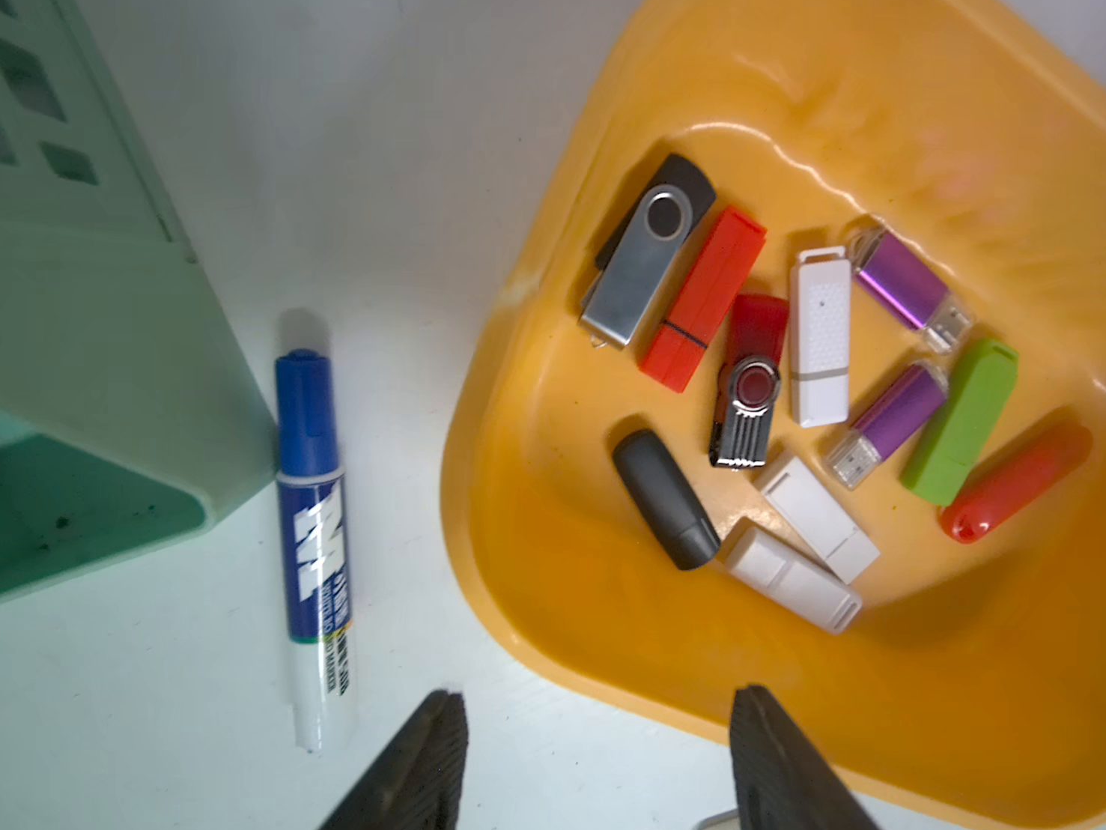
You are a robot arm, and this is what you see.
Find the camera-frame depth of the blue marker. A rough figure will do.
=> 15cm.
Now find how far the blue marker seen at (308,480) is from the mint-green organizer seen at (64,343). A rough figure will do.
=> 6cm.
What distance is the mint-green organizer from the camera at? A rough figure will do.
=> 10cm.
